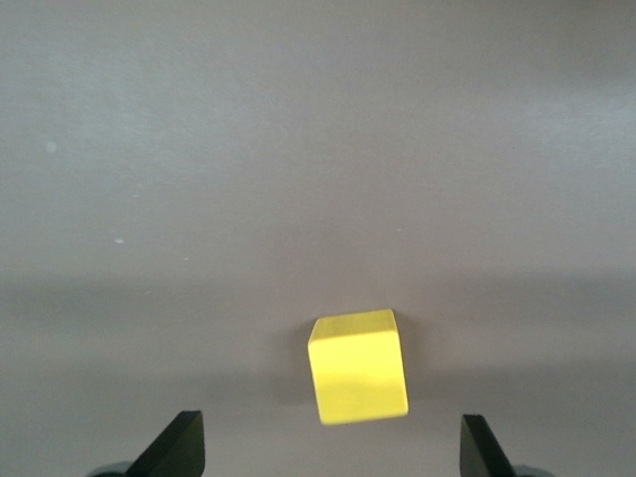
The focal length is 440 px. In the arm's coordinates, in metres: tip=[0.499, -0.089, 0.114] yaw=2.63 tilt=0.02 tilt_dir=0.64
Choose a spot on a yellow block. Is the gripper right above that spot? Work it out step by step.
Yellow block: at (357, 366)
Spot straight below the gripper: (344, 356)
Offset right in the image: about 0.006 m
Offset up in the image: about -0.006 m
Image right, in the arm's axes = (cos(yaw), sin(yaw)) = (cos(2.63), sin(2.63)) = (-0.872, 0.490)
Image up, in the arm's axes = (-sin(yaw), cos(yaw)) = (-0.490, -0.872)
Move = offset right * image right + offset up * image up = 0.006 * (-0.872, 0.490) + (-0.006) * (-0.490, -0.872) = (-0.002, 0.008) m
Goal = tip + move = (0.499, -0.089) + (-0.002, 0.008) = (0.497, -0.081) m
Distance to move = sqrt((-0.002)^2 + 0.008^2) = 0.008 m
Lined up (within 0.02 m)? 0.008 < 0.02, so yes
